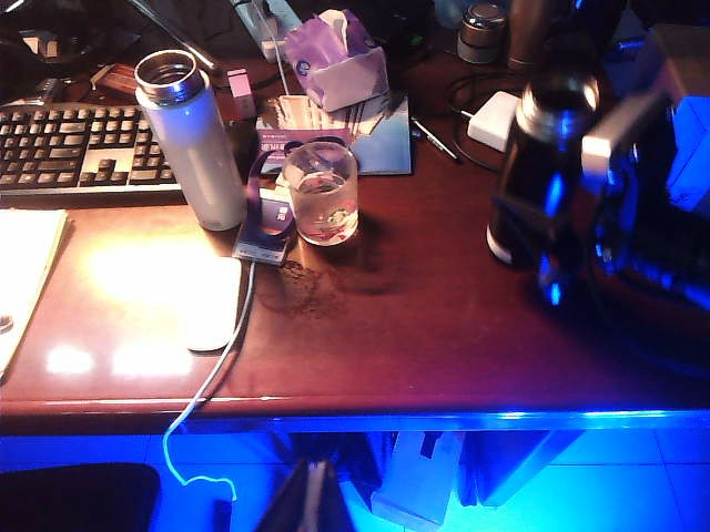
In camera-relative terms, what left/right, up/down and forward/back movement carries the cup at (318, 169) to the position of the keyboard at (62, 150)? left by 333 mm, up by 44 mm and forward by 108 mm
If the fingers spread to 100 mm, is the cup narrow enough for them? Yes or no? yes
